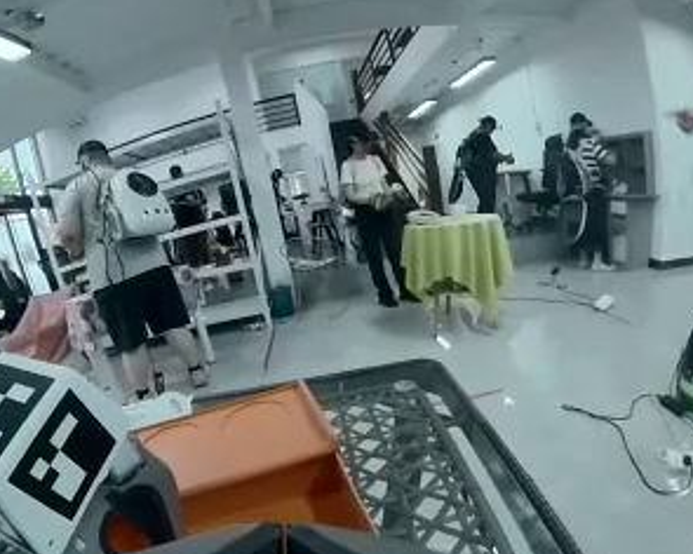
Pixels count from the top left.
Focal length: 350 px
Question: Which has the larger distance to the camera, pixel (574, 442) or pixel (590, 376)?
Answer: pixel (590, 376)

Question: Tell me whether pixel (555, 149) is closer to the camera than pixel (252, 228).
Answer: no

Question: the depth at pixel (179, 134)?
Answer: 287 cm

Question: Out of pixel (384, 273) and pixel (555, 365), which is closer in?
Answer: pixel (555, 365)

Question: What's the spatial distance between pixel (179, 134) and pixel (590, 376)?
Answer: 341 cm

